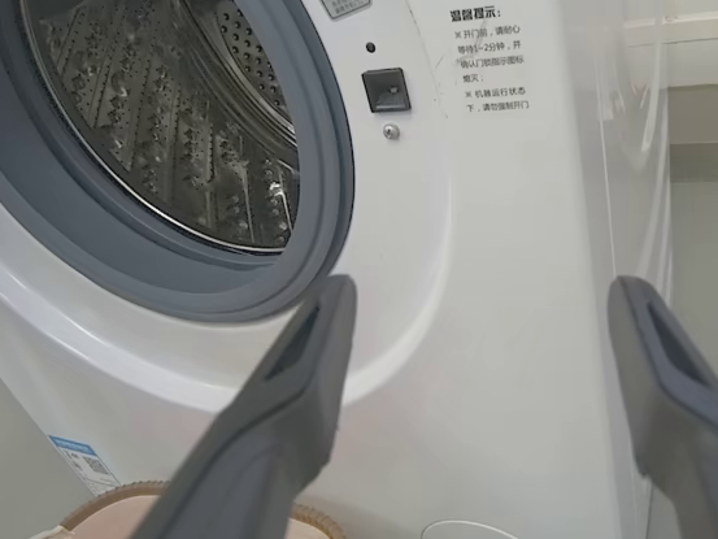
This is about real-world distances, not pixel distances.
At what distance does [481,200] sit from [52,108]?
0.378m

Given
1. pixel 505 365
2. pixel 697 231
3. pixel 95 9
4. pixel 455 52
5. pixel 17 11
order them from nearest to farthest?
pixel 455 52, pixel 505 365, pixel 17 11, pixel 95 9, pixel 697 231

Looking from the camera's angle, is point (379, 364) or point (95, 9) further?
point (95, 9)

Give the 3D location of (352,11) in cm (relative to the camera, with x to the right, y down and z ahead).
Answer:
(-0.4, -11.6, 27.9)

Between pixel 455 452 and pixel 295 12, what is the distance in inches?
11.00

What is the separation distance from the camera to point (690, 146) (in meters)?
0.857

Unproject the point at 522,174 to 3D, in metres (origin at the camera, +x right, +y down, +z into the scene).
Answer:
(0.071, -0.041, 0.270)

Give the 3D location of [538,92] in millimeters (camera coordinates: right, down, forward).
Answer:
(71, -71, 245)

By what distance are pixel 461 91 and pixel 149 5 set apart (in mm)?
508

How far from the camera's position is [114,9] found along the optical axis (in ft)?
2.053

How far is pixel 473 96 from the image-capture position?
0.258 metres

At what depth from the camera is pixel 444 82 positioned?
260mm

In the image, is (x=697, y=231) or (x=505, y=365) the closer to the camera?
(x=505, y=365)

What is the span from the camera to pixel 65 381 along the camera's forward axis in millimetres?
582

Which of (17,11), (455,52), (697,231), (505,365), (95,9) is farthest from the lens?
(697,231)

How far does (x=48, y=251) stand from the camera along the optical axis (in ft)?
1.679

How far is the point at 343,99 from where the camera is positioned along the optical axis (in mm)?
313

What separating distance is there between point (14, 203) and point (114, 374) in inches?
5.88

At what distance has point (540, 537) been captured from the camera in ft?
1.413

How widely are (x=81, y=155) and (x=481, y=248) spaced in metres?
0.361

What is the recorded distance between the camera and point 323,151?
1.094ft

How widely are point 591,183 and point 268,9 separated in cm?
17.1

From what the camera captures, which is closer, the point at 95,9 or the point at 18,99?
the point at 18,99
